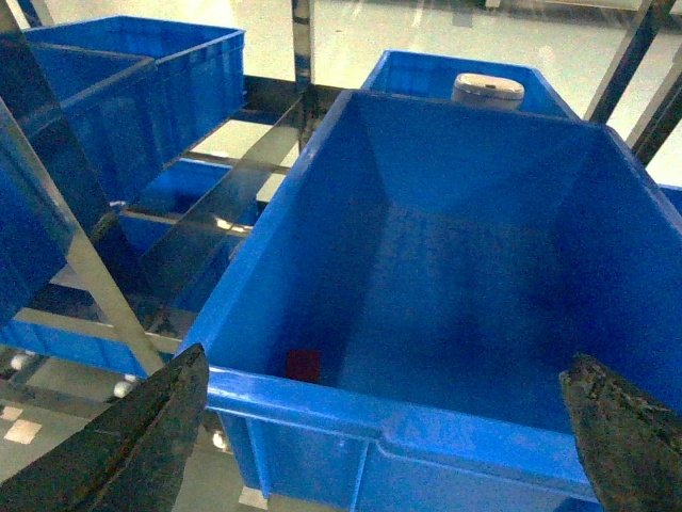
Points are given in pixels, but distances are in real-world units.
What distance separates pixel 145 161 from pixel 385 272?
0.413m

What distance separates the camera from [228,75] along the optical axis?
0.921 m

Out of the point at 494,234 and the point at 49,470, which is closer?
the point at 49,470

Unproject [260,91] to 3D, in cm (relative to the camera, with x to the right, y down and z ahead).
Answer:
(-20.7, -41.5, 101.5)

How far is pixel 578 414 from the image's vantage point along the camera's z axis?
3.66 inches

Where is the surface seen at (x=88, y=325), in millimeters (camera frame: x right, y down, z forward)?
(-285, 68, 467)

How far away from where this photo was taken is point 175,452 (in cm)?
8.2

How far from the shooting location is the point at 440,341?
1.559ft

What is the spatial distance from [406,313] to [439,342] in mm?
54

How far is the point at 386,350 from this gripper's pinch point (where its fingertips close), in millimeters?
368

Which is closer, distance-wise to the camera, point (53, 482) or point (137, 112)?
point (53, 482)

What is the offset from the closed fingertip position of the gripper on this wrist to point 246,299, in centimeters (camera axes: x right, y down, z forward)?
(-7.5, 0.0, 18.0)

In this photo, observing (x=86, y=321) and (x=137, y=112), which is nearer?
(x=86, y=321)

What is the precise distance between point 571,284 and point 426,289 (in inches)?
7.34

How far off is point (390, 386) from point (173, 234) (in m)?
0.310

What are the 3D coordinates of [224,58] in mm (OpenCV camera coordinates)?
(-258, -433, 889)

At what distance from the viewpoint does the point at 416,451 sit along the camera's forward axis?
19.8 cm

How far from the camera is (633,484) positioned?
78 millimetres

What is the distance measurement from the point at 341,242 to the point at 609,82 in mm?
682

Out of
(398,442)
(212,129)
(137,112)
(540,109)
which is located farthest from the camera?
(212,129)

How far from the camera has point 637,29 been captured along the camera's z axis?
30.75 inches

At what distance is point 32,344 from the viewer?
86.2 cm

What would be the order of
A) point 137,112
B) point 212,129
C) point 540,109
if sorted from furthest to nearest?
1. point 212,129
2. point 540,109
3. point 137,112

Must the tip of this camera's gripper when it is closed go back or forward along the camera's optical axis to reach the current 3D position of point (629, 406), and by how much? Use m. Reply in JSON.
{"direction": "back", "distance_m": 0.022}

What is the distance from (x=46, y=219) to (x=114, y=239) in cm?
5.5

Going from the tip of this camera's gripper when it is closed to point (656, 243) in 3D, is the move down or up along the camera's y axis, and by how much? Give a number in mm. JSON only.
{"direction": "up", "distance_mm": 42}

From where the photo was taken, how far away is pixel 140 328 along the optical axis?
1.484 feet
